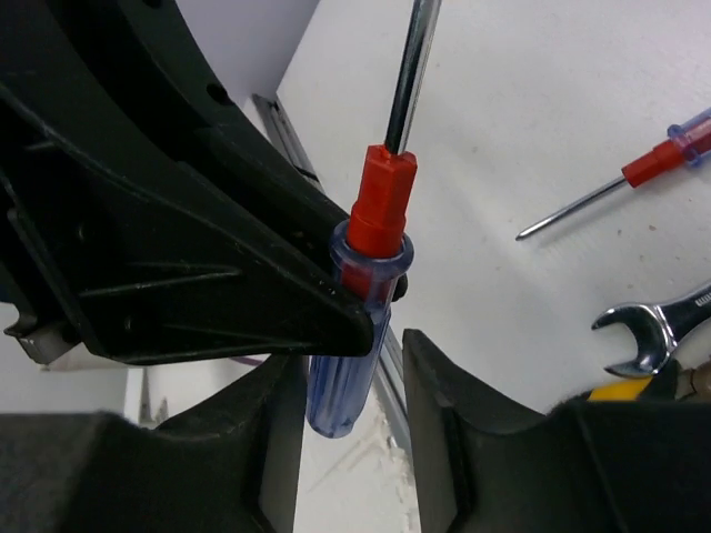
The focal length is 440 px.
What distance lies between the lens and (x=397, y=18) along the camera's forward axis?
0.408 m

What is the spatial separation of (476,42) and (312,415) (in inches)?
11.96

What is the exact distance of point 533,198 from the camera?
0.275 m

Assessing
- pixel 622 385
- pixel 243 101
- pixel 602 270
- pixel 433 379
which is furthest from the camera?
pixel 243 101

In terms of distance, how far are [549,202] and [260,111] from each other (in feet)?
1.592

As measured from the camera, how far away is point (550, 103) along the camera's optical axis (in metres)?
0.273

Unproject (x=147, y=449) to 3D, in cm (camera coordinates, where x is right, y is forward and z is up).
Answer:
(-2.0, 4.1, -1.7)

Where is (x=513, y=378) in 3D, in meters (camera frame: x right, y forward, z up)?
(0.095, 0.271, -0.068)

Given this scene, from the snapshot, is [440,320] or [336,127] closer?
[440,320]

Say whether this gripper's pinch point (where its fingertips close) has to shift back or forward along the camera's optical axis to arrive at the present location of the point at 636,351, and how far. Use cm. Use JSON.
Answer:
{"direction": "forward", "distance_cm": 7.0}

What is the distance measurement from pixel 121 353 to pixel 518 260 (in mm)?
230

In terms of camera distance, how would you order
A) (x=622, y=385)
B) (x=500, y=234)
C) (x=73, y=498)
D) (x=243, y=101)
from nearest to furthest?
(x=73, y=498), (x=622, y=385), (x=500, y=234), (x=243, y=101)

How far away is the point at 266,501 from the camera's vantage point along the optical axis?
0.246ft

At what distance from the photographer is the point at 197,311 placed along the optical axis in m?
0.124

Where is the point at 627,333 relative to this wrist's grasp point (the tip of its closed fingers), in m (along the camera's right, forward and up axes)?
(0.139, 0.074, -0.010)

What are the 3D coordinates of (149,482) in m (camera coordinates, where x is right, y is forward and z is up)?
(-0.020, 0.042, -0.021)

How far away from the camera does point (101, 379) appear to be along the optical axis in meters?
0.961

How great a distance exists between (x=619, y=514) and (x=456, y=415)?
4.4 cm

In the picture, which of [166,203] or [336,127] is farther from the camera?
[336,127]

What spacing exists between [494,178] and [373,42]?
8.90 inches

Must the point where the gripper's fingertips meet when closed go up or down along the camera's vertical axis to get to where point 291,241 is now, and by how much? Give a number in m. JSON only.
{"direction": "up", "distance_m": 0.031}

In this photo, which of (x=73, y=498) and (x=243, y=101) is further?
(x=243, y=101)

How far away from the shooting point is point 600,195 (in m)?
0.242

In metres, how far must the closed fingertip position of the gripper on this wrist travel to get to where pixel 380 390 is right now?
0.228

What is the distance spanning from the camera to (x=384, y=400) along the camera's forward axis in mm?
357

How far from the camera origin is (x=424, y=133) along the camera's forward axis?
1.179ft

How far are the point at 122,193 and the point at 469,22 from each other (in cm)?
32.1
